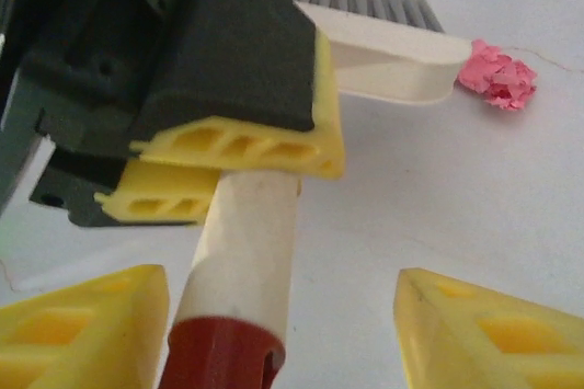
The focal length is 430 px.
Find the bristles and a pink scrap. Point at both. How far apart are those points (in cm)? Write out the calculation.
Bristles: pixel (364, 1), depth ≈ 19.9 cm
Pink scrap: pixel (496, 75), depth ≈ 25.9 cm
Difference across the image ≈ 9.6 cm
Depth difference = 25.9 − 19.9 = 6.0 cm
Distance = √(difference across the image² + depth difference²) = √(9.6² + 6.0²) = 11.3 cm
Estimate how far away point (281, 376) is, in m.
0.22
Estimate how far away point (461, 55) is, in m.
0.17
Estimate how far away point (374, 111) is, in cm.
30.9
